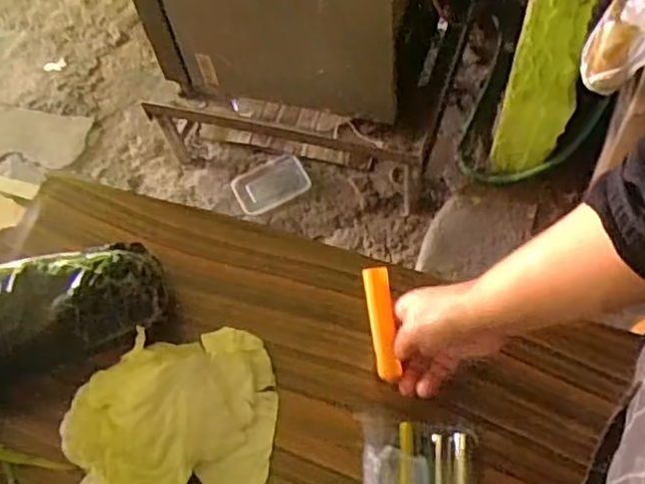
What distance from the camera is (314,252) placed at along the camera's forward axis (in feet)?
2.27

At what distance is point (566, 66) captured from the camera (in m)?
1.18

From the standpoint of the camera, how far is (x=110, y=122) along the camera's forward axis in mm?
1837

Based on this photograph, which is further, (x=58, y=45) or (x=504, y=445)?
(x=58, y=45)

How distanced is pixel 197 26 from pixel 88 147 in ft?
1.90

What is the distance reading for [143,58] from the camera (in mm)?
1958

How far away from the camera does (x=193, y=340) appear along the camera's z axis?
2.141 feet

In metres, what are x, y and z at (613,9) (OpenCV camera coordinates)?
(0.420, -0.335, 1.016)

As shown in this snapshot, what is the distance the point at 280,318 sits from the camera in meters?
0.66

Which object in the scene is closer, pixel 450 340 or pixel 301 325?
pixel 450 340

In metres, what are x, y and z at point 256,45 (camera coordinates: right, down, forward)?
(-0.136, -0.402, 1.440)

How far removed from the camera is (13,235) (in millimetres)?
714

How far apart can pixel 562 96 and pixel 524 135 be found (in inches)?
4.39

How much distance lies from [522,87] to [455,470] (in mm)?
835

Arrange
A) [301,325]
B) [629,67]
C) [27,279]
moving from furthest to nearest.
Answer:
[629,67], [301,325], [27,279]

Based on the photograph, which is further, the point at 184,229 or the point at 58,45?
the point at 58,45

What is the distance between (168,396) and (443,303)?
9.24 inches

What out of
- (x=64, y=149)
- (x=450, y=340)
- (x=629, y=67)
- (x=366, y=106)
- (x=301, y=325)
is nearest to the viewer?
(x=450, y=340)

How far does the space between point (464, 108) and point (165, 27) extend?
2.636ft

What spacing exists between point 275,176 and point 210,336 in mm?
1085

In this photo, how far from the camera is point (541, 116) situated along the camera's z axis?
4.197ft

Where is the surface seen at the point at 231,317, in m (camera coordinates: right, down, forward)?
(-0.086, 0.071, 0.661)

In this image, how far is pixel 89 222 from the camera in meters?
0.71
